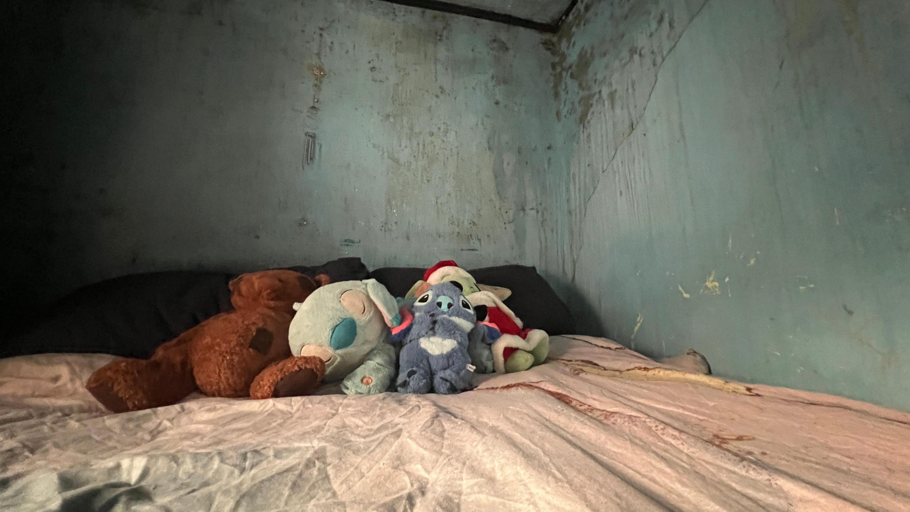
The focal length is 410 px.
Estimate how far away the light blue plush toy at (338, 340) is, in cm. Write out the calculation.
Edges: (348, 280), (348, 394)
Physical size ≈ 27.6 cm
Apparent size = 394 − 280 = 114 px
Depth = focal length × physical size / apparent size = 410 × 27.6 / 114 = 99.3 cm
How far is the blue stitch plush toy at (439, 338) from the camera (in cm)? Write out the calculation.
Edges: (441, 282), (441, 394)
Physical size ≈ 26.7 cm
Apparent size = 394 − 282 = 112 px
Depth = focal length × physical size / apparent size = 410 × 26.7 / 112 = 97.7 cm
